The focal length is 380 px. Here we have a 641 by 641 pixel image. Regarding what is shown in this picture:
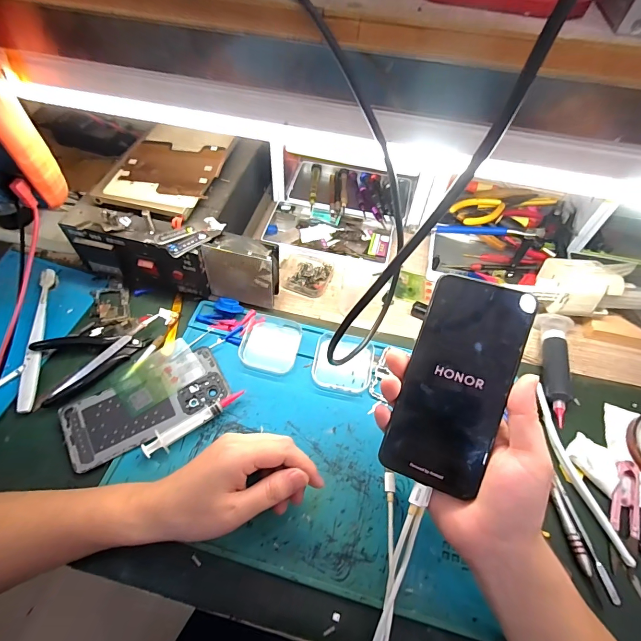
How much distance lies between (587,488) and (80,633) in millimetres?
1093

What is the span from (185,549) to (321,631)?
127 mm

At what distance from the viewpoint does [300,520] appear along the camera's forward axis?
1.064ft

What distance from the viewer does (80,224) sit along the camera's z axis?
15.68 inches

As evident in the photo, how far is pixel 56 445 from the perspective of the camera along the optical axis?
0.35m

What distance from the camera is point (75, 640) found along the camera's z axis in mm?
811

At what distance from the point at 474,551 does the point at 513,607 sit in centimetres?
4.0

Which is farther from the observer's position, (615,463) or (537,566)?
(615,463)

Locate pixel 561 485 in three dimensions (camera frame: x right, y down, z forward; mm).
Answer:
(226, 155, 355)

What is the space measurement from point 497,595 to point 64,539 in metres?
0.31

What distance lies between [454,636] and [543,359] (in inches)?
11.33

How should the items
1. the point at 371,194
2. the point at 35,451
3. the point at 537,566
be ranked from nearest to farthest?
the point at 537,566 → the point at 35,451 → the point at 371,194

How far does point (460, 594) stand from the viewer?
30.0 centimetres

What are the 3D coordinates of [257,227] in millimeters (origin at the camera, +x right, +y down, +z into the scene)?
(-90, -131, 534)

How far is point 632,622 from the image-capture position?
298mm

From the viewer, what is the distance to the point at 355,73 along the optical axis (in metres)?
0.22

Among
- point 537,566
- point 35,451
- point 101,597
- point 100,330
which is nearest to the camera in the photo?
point 537,566

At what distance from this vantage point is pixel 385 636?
274 millimetres

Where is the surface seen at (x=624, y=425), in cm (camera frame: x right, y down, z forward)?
(31.1, 10.9, 39.4)

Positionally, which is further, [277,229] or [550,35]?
[277,229]

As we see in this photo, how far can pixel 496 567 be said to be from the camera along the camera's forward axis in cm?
25.2

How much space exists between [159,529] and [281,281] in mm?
307
